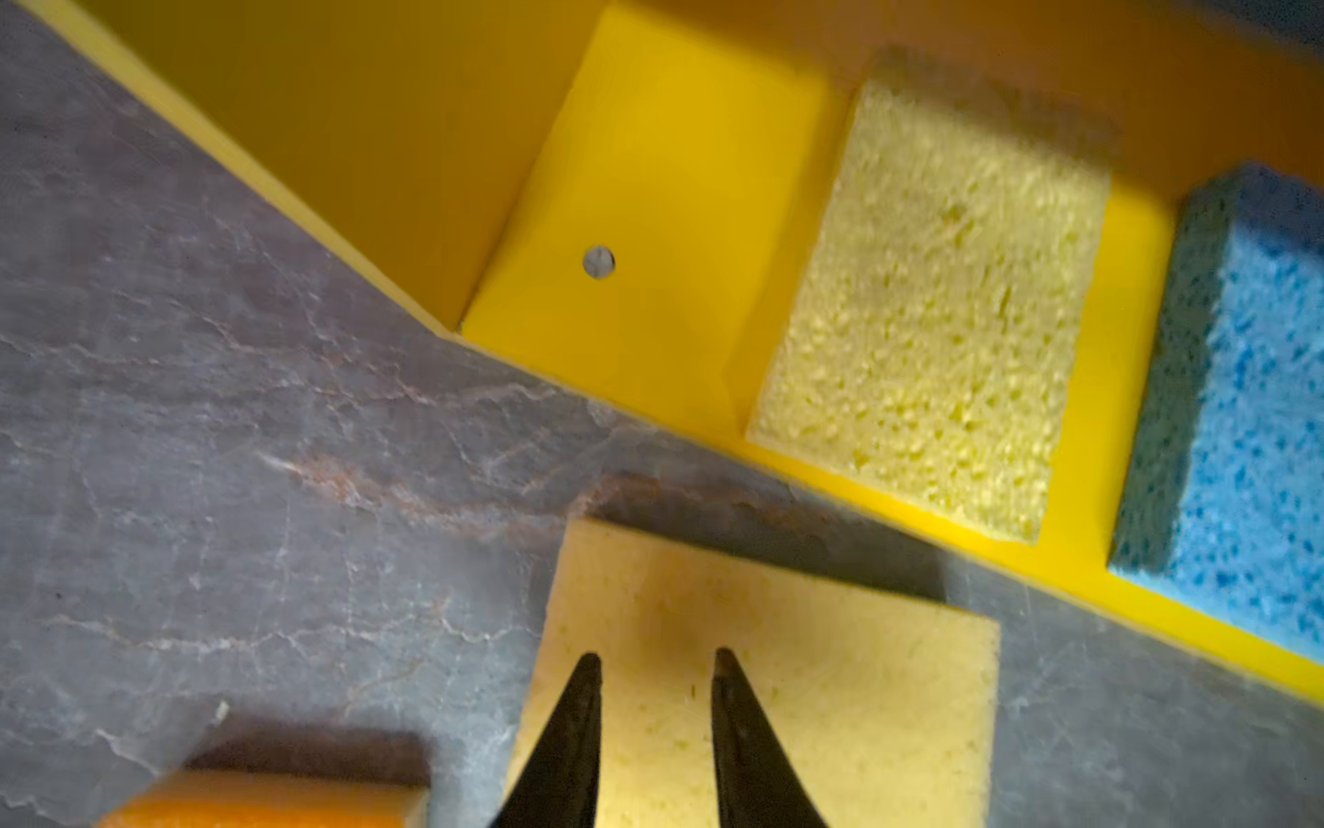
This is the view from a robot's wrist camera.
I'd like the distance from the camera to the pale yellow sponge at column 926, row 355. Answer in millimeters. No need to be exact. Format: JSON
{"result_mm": 123}
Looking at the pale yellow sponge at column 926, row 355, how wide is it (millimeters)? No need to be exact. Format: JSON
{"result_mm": 73}
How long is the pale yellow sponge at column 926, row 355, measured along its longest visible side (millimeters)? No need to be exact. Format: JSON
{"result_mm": 120}
